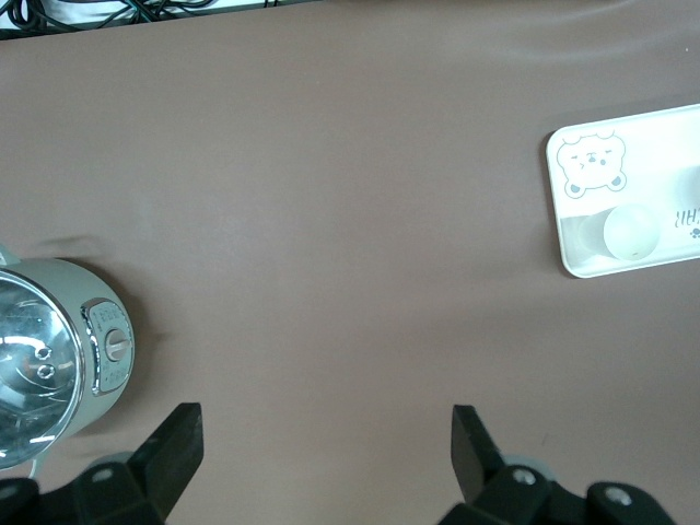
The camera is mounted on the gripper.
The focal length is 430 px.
Are the camera and the tray at (614, 153) less than 30 centimetres apart?

no

Could you check if the spot at pixel (111, 252) is closer to the camera than 90 centimetres?

yes

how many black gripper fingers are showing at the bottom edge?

two

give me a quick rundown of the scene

A mostly bare brownish-grey surface seen from above, with a pale round appliance with a clear lid at the left and a white tray holding a small white cup at the right. Dark cables are bunched in the top left corner. Black gripper parts show along the bottom edge.

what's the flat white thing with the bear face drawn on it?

It's a tray with rounded corners.

Say how much deeper the spot at pixel (275, 72) sits than the spot at pixel (118, 461). [cm] A rough figure will do. Leave out the unit.

49

camera to the cup at (631, 232) distance pls
[cm] A rough figure will do. Leave out the unit.

54

